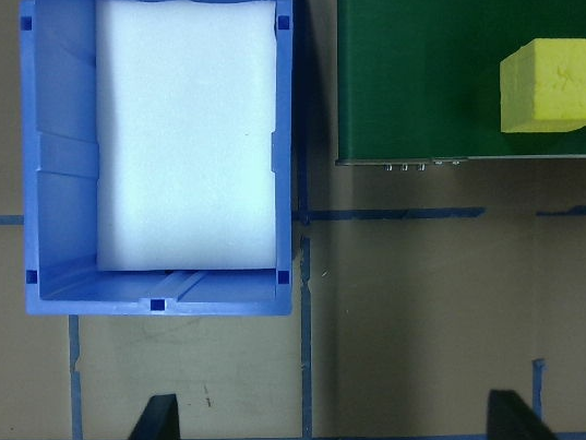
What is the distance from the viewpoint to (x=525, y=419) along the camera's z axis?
123 mm

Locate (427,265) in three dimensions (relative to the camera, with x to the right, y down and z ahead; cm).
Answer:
(13.9, 4.7, 52.2)

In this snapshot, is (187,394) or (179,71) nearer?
(179,71)

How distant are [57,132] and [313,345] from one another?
317 mm

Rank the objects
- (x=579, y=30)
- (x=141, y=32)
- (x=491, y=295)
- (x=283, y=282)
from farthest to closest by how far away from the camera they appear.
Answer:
(x=491, y=295) > (x=141, y=32) > (x=579, y=30) > (x=283, y=282)

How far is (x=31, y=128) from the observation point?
1.243ft

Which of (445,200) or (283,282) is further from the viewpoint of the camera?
(445,200)

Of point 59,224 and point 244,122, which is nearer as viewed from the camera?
point 59,224

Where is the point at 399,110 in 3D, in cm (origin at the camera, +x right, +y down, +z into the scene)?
(9.4, -9.6, 44.4)

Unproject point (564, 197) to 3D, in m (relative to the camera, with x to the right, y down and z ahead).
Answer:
(0.278, -0.023, 0.517)

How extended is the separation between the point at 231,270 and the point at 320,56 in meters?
0.234

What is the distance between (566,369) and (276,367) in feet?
0.995

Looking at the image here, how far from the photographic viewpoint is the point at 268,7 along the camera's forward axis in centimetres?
47.9

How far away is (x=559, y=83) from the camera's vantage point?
367 mm

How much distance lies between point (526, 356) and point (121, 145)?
18.21 inches

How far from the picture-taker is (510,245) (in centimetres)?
52.0

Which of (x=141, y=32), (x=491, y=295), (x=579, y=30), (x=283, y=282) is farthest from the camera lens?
(x=491, y=295)

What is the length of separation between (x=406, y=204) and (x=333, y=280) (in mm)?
108

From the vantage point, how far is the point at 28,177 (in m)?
0.381

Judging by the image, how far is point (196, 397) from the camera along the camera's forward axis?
0.532m

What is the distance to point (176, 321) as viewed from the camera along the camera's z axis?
52.8 centimetres

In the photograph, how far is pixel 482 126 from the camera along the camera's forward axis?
1.454ft

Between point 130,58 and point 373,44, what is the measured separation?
0.753 feet
